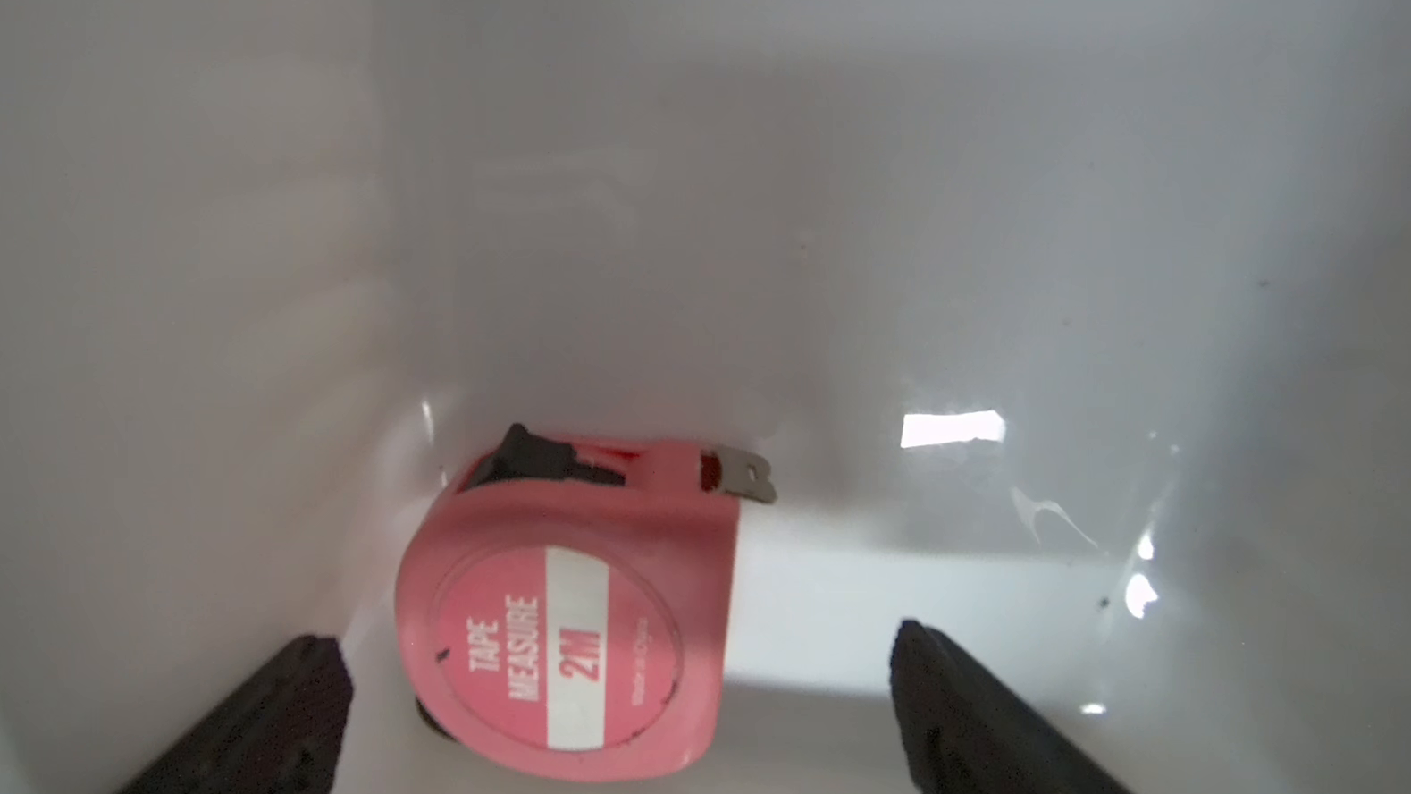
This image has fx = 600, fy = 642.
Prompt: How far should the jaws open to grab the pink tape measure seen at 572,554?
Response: ~5.3 centimeters

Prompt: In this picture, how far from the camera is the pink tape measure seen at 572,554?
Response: ~9.5 centimeters

